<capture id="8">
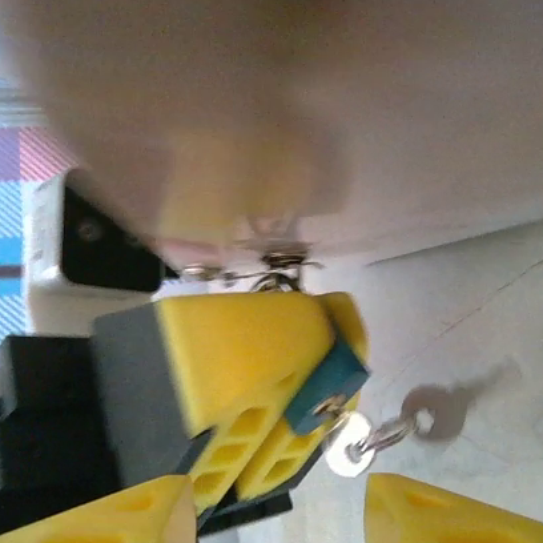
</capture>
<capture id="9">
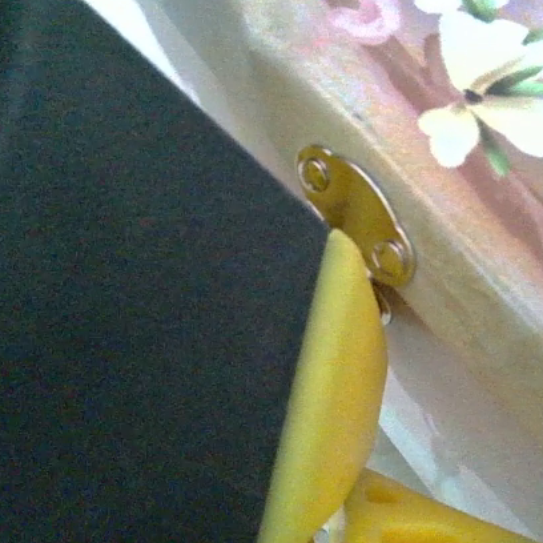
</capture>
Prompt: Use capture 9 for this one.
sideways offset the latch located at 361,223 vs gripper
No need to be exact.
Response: The side-to-side move that centers the gripper on the latch located at 361,223 is 10 millimetres to the right.

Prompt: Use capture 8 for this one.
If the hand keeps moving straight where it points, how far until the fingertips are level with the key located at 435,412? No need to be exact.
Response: Along the gripper's pointing direction, the key located at 435,412 lies ahead of the fingertips by 99 millimetres.

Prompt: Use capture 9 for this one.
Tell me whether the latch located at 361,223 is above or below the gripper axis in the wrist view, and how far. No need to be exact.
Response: Viewed through the wrist-mounted camera, the latch located at 361,223 is displaced vertically from the gripper's boresight by 52 millimetres up.

